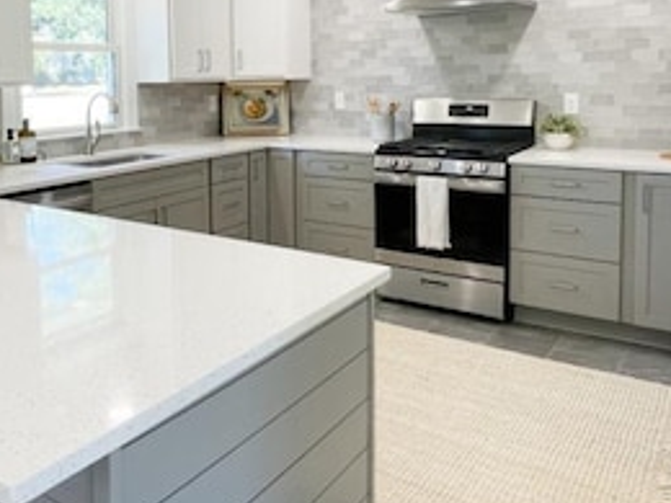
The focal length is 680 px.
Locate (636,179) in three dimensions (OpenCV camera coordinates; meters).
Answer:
(1.42, -0.39, 3.50)

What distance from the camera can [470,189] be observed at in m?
3.81

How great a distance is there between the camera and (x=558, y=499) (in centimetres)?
247

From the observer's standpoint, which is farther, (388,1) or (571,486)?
(388,1)

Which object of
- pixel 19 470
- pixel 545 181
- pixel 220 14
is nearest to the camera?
pixel 19 470

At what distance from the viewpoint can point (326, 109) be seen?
195 inches

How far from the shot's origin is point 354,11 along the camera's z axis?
15.4ft

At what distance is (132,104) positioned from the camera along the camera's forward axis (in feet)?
13.8

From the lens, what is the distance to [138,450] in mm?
984

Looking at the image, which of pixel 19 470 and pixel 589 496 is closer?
pixel 19 470

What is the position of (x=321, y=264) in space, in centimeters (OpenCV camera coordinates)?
(-4, 2, 163)

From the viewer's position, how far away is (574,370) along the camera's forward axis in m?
3.43

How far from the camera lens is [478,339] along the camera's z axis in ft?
12.3

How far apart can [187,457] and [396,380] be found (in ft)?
7.17

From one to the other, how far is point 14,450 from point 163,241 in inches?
41.0

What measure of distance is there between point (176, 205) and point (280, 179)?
0.92 metres

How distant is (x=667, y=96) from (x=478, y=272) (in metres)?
1.40

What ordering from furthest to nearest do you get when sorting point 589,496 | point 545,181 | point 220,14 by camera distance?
point 220,14
point 545,181
point 589,496

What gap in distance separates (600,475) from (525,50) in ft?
8.31

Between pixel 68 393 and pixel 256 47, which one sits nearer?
pixel 68 393

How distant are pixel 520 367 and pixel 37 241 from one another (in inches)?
92.3

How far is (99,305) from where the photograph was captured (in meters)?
1.33

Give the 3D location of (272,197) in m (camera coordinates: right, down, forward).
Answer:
(-0.44, -0.39, 4.54)
